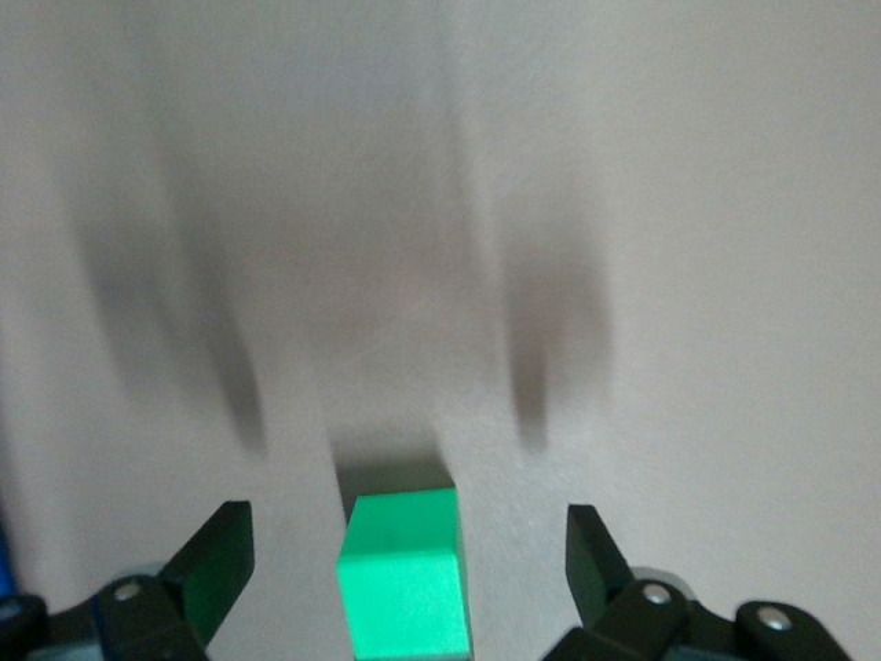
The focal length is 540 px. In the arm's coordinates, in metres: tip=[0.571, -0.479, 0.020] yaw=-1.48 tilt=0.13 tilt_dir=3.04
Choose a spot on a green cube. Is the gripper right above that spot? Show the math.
Green cube: pixel (402, 572)
Going straight down, the gripper lands at: (411, 538)
Gap right in the picture ~ 0.001 m
Gap up in the picture ~ 0.006 m (measured in the arm's xy plane; from this camera angle, the point appears below the landing spot)
Picture right, in the arm's axes = (cos(yaw), sin(yaw)) = (cos(-1.48), sin(-1.48)) = (0.091, -0.996)
Picture up, in the arm's axes = (-sin(yaw), cos(yaw)) = (0.996, 0.091)
Move = gap right * picture right + gap up * picture up = 0.001 * (0.091, -0.996) + 0.006 * (0.996, 0.091) = (0.006, 0.000) m
Target = tip + move = (0.571, -0.479) + (0.006, 0.000) = (0.577, -0.479) m
Distance to move = sqrt(0.006**2 + 0.000**2) = 0.006 m
Lined up (within 0.02 m)? 0.006 < 0.02, so yes
